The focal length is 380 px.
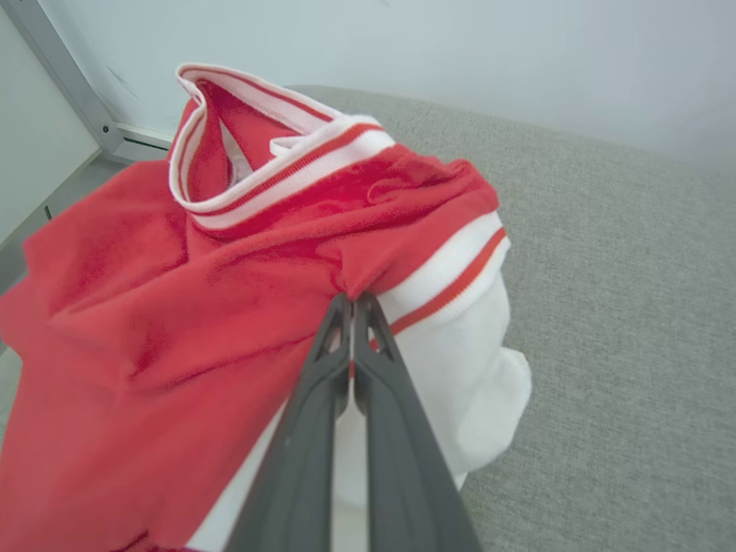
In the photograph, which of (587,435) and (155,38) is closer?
(587,435)

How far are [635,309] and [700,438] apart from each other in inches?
2.29

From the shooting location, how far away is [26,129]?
51.1 centimetres

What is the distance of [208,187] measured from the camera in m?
0.165

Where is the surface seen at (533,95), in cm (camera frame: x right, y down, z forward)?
(17.1, -18.7, 38.8)

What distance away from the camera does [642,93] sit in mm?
353

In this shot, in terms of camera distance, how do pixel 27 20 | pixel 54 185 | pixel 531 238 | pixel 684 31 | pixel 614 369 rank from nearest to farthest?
1. pixel 614 369
2. pixel 531 238
3. pixel 684 31
4. pixel 27 20
5. pixel 54 185

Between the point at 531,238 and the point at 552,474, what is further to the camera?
the point at 531,238

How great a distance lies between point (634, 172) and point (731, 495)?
0.601 ft

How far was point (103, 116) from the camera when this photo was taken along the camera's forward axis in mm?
602

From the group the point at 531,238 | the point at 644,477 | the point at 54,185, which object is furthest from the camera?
the point at 54,185

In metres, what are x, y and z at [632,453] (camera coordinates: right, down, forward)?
(0.102, 0.069, 0.149)

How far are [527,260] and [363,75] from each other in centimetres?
33.5

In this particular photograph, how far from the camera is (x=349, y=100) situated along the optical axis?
31.2cm

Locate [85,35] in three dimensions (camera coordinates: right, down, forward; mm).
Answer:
(-424, -362, 512)

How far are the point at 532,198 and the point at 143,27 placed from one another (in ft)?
1.805

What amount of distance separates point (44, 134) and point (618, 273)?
753mm

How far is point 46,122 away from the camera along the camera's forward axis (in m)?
0.534

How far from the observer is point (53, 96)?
20.80 inches

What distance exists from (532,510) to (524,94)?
1.262 ft

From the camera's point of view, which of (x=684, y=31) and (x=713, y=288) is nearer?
(x=713, y=288)

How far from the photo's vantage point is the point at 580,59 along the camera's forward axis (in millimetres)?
347

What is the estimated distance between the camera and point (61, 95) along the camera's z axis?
1.771 ft
